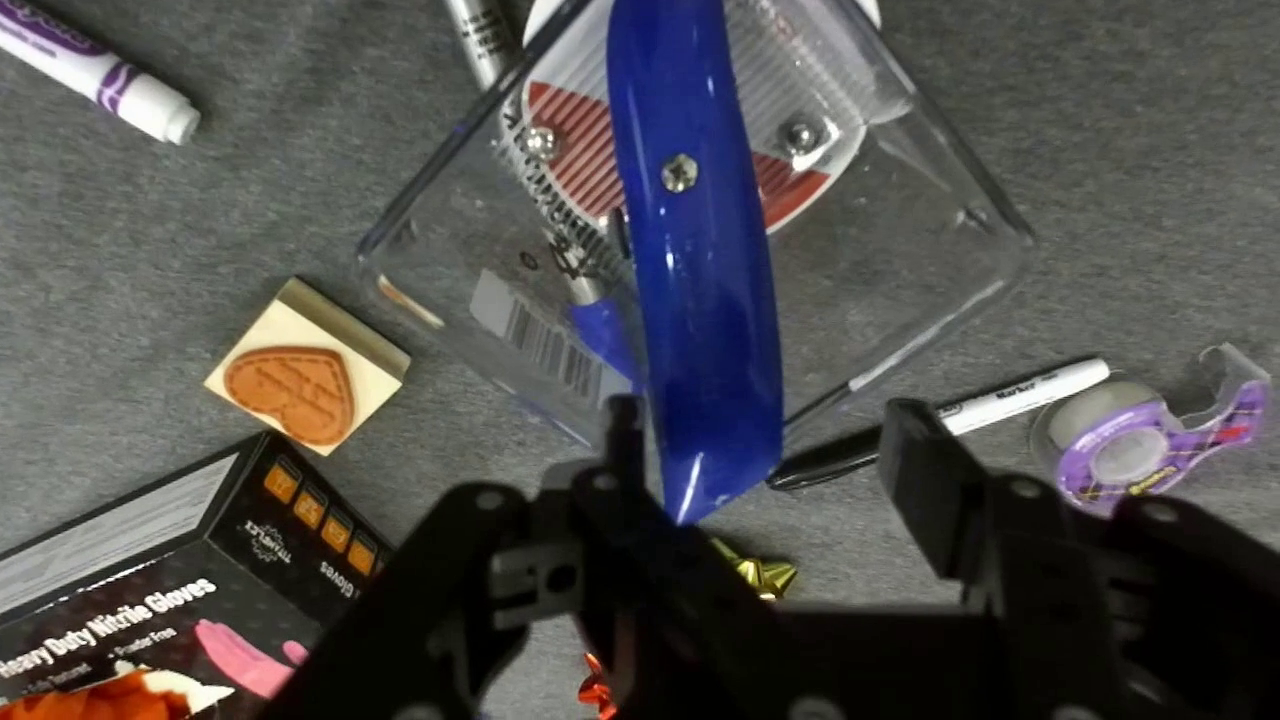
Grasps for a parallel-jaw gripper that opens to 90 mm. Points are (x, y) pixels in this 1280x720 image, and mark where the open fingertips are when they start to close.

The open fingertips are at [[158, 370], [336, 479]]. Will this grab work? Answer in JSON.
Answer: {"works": false, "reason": "misses"}

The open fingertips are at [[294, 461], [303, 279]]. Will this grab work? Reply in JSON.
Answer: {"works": false, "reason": "blocked"}

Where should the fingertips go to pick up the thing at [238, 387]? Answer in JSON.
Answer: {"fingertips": [[207, 304], [407, 413]]}

